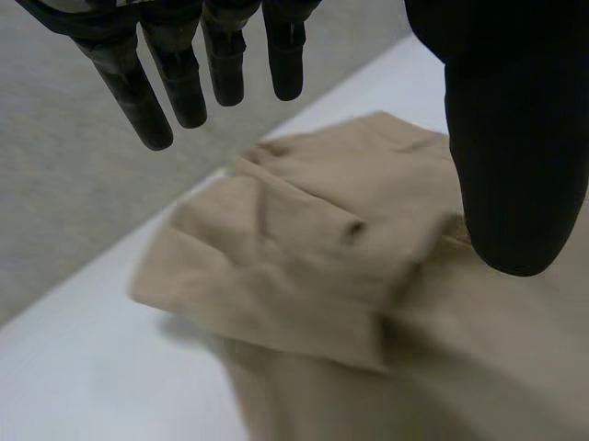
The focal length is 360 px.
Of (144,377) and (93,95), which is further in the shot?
(93,95)

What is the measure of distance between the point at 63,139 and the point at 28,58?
13.3 cm

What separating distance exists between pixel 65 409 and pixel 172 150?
511 mm

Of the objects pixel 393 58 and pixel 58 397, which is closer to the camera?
pixel 58 397

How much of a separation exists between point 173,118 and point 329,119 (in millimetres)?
308

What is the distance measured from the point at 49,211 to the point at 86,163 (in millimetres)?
110

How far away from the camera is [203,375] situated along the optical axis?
278 millimetres

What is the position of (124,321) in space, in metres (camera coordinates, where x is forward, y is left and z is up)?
(0.414, 0.197, -0.113)

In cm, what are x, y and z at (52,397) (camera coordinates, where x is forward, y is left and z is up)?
(35.7, 24.2, -17.4)

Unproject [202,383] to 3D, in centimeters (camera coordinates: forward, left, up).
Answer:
(27.2, 7.0, -12.1)

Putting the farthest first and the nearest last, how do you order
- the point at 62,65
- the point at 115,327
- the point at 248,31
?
the point at 248,31, the point at 62,65, the point at 115,327

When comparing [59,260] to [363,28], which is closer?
[59,260]

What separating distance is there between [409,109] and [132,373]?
46.2 centimetres

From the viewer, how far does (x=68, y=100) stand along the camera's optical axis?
24.59 inches

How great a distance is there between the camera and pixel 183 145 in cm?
73.5

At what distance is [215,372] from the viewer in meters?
0.274

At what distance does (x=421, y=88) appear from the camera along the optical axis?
552 mm

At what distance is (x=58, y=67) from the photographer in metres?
0.607

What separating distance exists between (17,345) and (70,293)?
0.103m

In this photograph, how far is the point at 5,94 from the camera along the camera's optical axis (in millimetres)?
583

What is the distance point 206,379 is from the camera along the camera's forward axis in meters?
0.272

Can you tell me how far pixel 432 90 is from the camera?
52.7 centimetres

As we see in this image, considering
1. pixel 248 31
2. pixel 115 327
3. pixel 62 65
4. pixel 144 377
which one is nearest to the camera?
pixel 144 377
